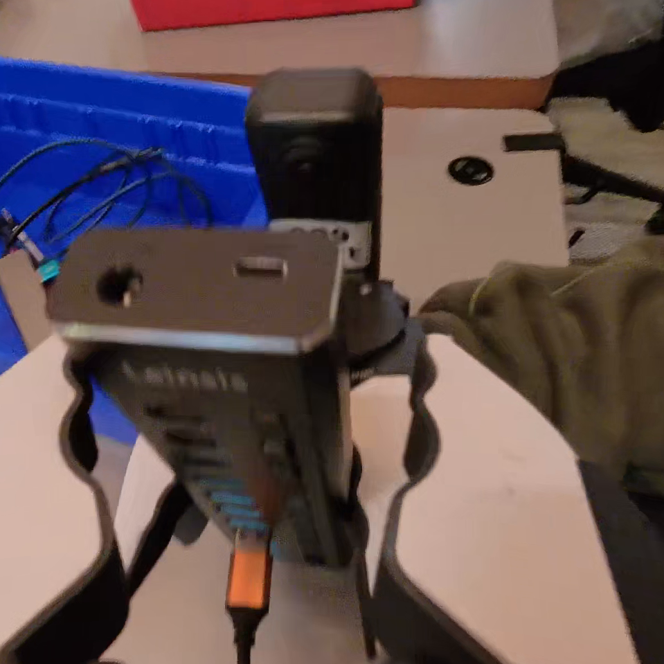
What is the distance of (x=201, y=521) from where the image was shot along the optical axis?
0.214 metres

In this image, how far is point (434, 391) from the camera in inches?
4.19

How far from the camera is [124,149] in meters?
0.393

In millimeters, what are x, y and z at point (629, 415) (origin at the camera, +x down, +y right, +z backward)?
(41, 135, -279)

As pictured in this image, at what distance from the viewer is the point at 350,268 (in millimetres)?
247

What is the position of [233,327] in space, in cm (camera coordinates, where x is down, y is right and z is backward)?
(0.0, -1.6, -8.6)

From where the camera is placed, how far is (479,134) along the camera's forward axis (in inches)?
18.97

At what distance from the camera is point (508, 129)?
1.590 ft

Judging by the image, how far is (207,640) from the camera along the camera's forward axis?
25.5 centimetres

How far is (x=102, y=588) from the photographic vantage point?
0.210 feet

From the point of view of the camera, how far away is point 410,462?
0.359 ft

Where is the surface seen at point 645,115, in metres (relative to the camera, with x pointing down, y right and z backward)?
(-0.330, 0.477, -0.987)
